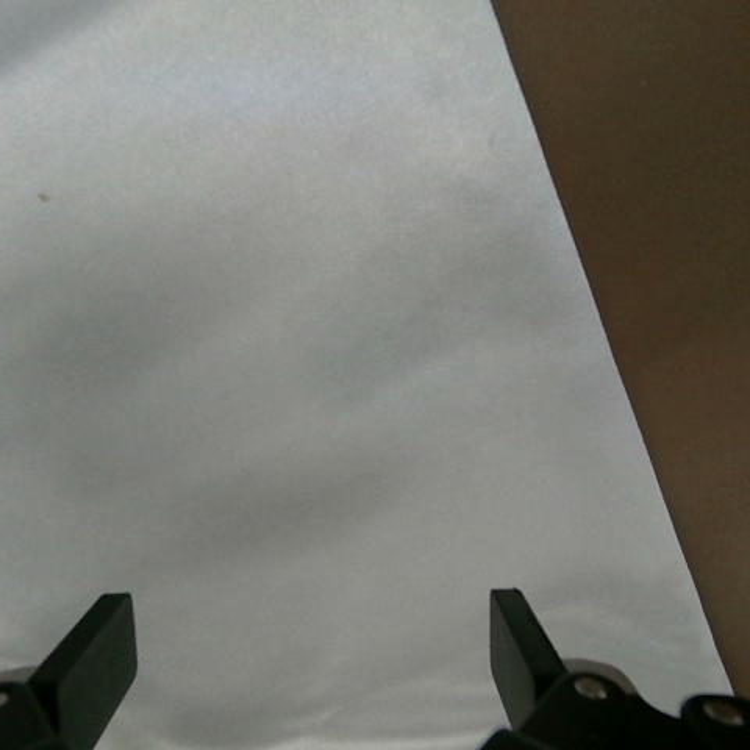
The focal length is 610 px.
Counting only the direction the gripper points, the cloth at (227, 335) is ahead of the jaw tips by 5.4 cm.
Seen from the hand camera, aiming at the cloth calls for a shift up.
Taken left-right from the claw, the cloth is located 3.2 cm left.
